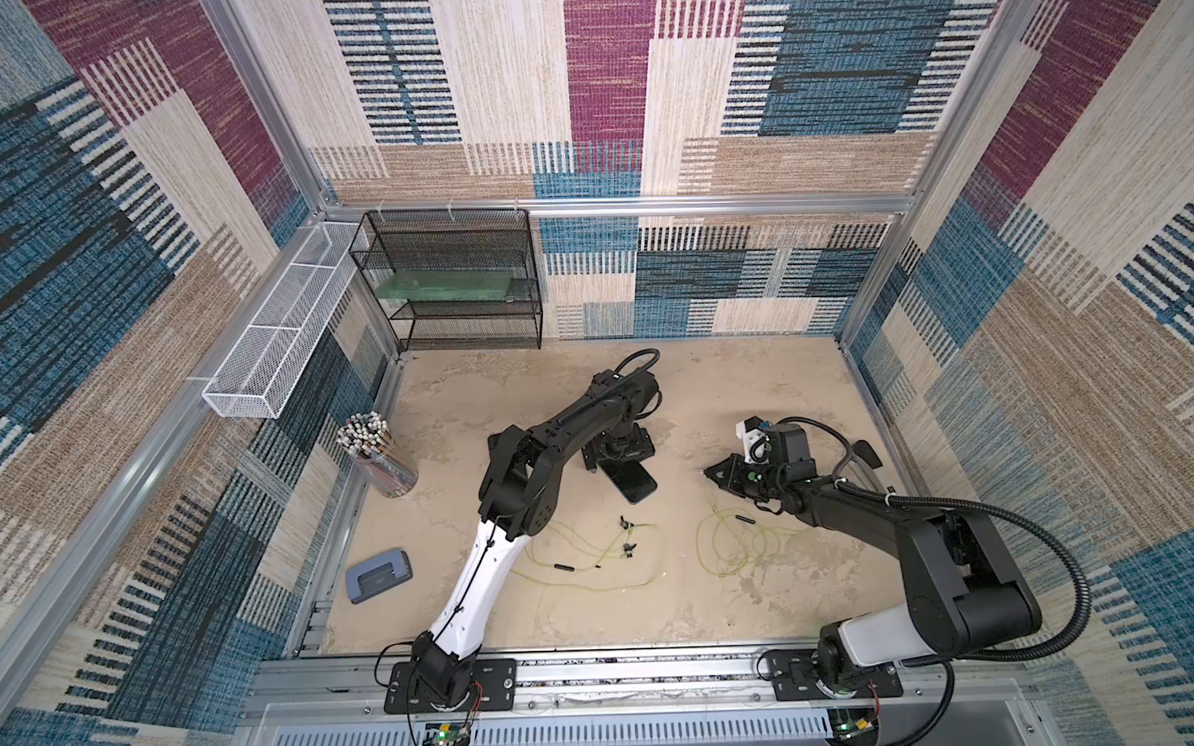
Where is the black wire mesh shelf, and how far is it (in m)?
(456, 277), 1.102 m
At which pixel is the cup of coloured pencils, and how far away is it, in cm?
(392, 472), 91.2 cm
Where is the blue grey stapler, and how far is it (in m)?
(388, 568), 0.848 m
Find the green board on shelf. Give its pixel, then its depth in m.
(410, 285), 0.996 m
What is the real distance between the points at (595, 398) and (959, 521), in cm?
46.2
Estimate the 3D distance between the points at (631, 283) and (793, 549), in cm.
68.1
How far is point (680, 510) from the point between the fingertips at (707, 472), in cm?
9.2
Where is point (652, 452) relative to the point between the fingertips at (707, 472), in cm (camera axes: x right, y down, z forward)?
-10.9, -3.7, 0.7
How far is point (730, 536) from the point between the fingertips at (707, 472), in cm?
12.7
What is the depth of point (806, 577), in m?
0.856
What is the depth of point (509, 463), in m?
0.625
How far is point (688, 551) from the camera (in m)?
0.887
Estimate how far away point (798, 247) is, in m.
1.076
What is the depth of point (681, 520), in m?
0.925
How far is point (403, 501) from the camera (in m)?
0.962
